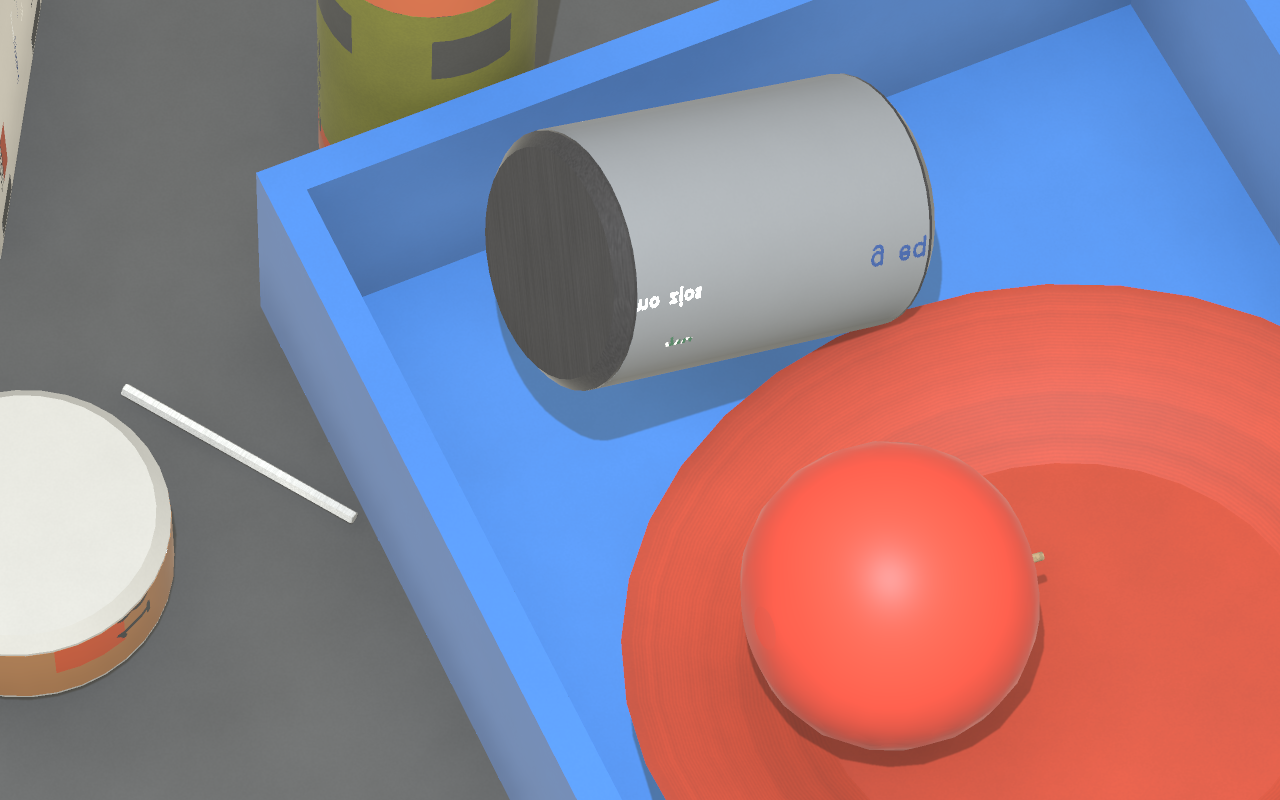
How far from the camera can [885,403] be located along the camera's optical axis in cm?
145.6

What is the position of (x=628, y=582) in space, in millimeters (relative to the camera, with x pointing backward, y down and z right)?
(-1413, 51, -3)

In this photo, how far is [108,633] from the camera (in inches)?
55.77

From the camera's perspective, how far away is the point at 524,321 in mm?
1423

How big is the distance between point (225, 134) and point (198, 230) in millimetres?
35

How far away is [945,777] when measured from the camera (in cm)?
138.4

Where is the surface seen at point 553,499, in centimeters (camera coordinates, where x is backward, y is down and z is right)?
(-147.2, 2.9, -2.5)

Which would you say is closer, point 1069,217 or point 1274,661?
point 1274,661

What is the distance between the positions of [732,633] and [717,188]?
0.125 m

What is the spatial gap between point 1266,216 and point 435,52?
269 mm

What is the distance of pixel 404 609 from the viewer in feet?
4.775

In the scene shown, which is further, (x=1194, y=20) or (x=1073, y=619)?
(x=1194, y=20)

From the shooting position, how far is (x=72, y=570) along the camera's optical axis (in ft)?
4.649

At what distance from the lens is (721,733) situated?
1388 millimetres

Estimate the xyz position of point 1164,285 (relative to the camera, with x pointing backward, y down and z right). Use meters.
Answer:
(-1.518, -0.034, 0.158)

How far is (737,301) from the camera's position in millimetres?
1402

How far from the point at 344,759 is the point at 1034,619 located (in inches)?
8.18

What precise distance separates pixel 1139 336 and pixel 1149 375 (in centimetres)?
1.2

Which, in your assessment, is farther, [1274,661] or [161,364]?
[161,364]

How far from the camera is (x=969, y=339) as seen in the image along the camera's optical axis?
1463 mm

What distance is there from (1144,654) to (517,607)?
0.177m
